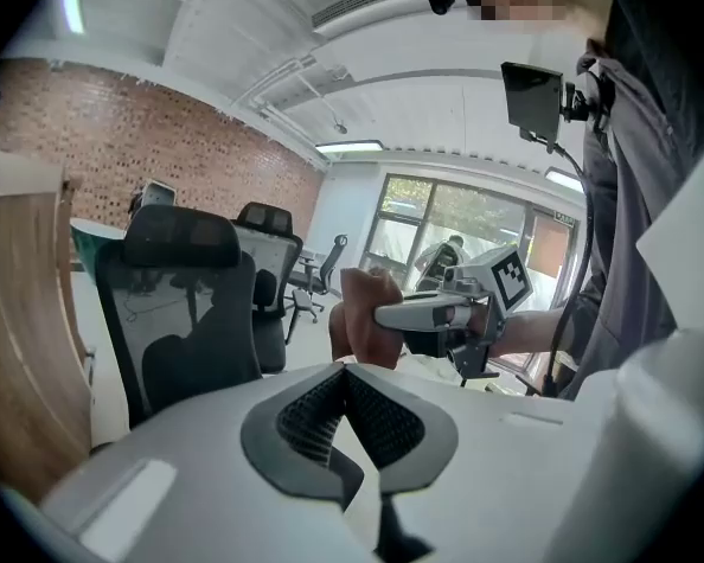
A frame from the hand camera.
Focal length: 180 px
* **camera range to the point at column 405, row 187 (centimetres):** 315
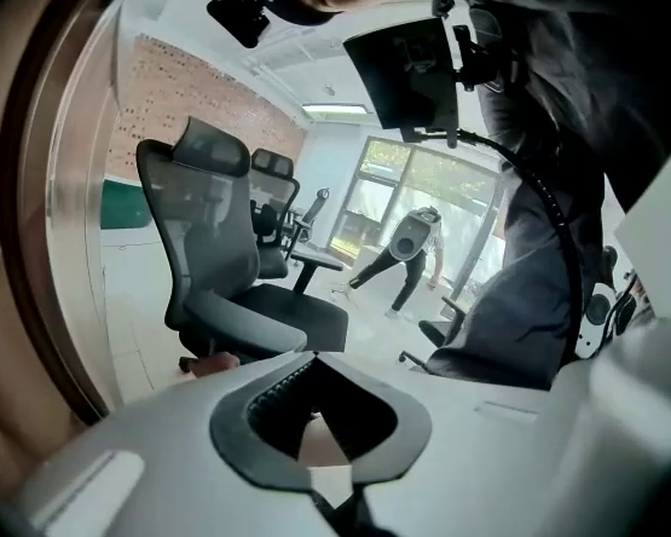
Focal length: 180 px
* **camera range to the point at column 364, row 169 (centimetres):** 351
